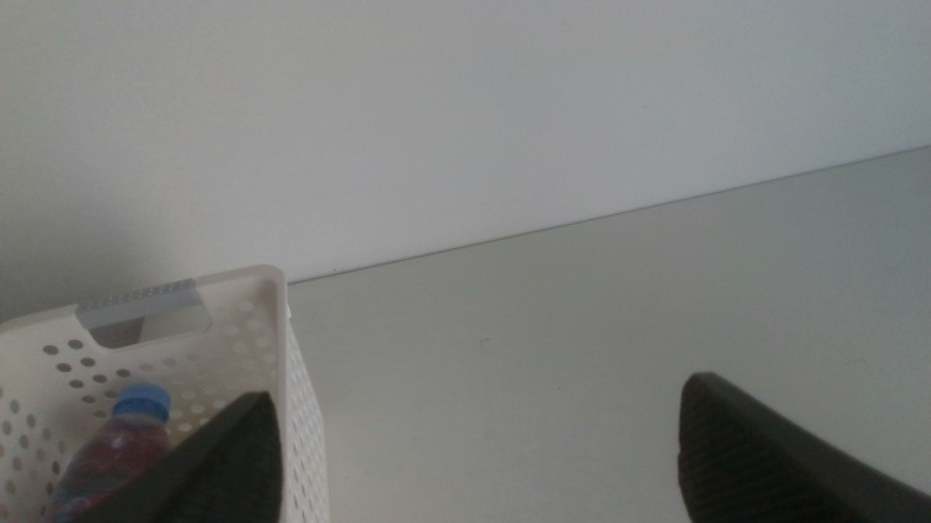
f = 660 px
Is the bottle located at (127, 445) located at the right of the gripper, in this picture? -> No.
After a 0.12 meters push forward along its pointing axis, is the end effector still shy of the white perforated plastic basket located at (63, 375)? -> Yes.
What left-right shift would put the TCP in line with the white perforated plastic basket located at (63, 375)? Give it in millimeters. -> left by 260
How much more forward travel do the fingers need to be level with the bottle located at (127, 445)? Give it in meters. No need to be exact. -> 0.22
